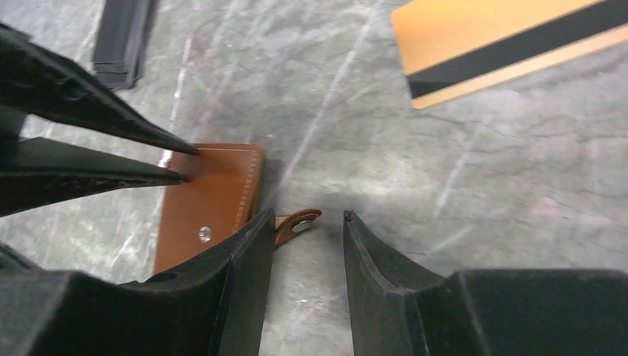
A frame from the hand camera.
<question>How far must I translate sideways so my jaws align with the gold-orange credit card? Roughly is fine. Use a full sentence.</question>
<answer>The horizontal offset in the image from the tool tip to the gold-orange credit card is 3 in to the right.</answer>
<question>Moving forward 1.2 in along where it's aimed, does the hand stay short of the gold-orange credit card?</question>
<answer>yep</answer>
